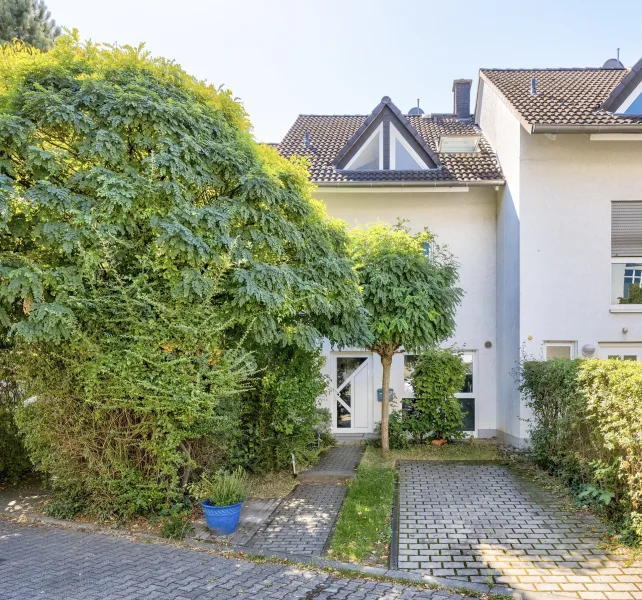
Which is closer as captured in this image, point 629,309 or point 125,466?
point 125,466

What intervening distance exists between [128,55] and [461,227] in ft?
27.6

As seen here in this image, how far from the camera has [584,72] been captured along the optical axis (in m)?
13.3

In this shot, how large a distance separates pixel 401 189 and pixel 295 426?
6.31m

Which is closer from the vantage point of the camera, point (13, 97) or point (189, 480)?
point (13, 97)

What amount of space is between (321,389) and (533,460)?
4460 millimetres

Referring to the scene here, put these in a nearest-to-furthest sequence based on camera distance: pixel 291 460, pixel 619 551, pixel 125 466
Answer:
pixel 619 551
pixel 125 466
pixel 291 460

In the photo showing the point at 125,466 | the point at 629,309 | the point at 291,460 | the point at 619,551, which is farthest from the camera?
the point at 629,309

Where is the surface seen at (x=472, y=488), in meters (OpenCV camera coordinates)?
(2.57, 3.20, 7.84)

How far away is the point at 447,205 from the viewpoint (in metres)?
11.7

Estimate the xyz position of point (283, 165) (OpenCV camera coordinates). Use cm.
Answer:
(-57, -204, 702)

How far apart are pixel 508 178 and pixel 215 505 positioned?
948 centimetres

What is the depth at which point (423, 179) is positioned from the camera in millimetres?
11273

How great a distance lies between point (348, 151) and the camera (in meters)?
12.0

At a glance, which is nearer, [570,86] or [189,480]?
[189,480]

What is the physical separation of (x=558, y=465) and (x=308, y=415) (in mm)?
4461

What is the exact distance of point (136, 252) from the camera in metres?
5.98

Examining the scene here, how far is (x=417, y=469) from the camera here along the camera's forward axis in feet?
29.8

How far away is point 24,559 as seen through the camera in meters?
5.29

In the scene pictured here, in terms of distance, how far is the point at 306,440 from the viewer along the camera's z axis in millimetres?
8562

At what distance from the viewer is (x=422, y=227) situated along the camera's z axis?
11.7m

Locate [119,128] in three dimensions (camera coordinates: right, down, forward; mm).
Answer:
(-2469, -2102, 5656)

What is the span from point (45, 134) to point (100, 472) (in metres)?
4.51
